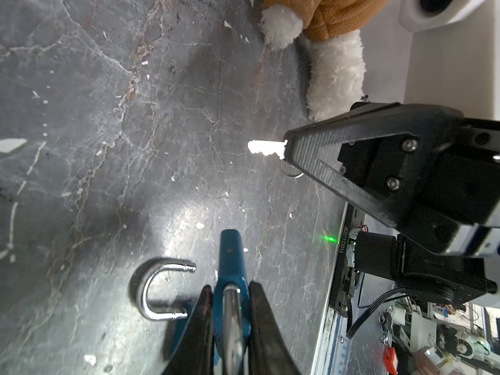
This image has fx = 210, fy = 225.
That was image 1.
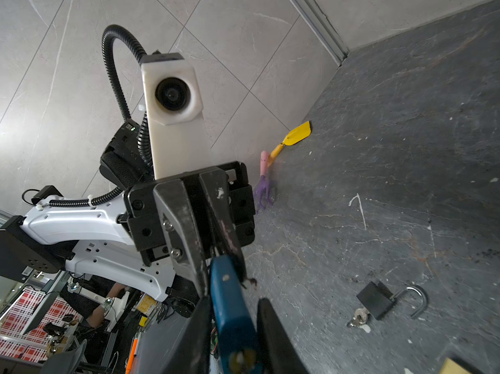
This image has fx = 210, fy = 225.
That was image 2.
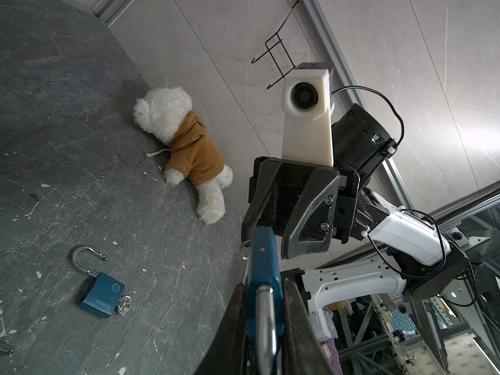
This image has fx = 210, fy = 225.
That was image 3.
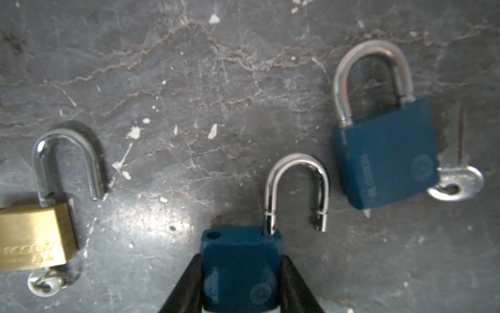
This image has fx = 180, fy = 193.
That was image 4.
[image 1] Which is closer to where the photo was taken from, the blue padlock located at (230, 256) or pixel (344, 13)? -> The blue padlock located at (230, 256).
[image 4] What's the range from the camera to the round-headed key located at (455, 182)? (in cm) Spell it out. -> Nine centimetres.
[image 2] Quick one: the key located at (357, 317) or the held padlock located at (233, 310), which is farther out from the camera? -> The key.
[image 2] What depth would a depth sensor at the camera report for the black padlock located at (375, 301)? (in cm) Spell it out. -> Twenty-seven centimetres.
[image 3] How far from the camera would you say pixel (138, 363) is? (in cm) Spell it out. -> Twenty-eight centimetres.
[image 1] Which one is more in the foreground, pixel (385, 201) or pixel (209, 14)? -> Pixel (385, 201).
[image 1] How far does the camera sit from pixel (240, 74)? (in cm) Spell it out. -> Eighteen centimetres.
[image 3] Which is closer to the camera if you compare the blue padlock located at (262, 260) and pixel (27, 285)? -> The blue padlock located at (262, 260).
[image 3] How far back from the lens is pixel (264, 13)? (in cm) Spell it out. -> Fifty-five centimetres.
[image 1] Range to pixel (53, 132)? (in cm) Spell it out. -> Nine centimetres.
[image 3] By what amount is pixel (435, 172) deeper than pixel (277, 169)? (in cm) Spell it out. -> Forty-three centimetres.
